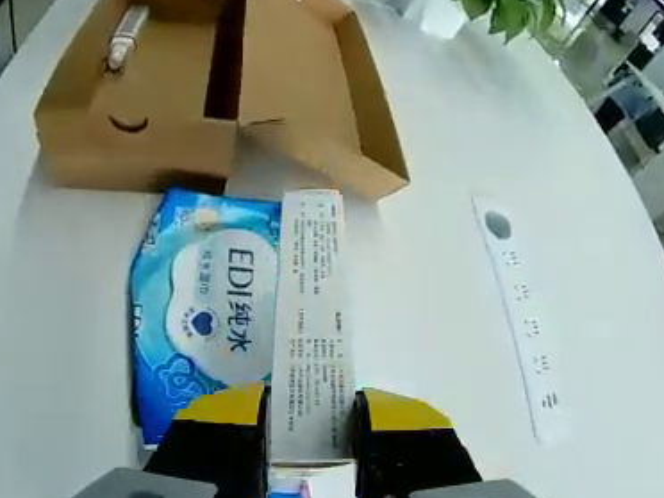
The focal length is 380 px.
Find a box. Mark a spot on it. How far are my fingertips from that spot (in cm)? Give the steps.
Where the fingertips would meet: at (345, 365), depth: about 12.8 cm
Box: at (313, 368), depth: about 11.4 cm
Forward = object depth - fingertip depth = 11.4 - 12.8 = -1.4 cm
Right of the fingertips: about -1.1 cm
Down from the fingertips: about -0.5 cm
Total distance = sqrt(forward^2 + right^2 + down^2) = sqrt((-1.4)^2 + (-1.1)^2 + (-0.5)^2) = 1.8 cm
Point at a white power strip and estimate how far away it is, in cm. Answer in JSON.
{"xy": [532, 327], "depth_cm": 34.8}
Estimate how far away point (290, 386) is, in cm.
11.0
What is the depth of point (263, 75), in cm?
29.8
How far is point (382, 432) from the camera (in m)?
0.081
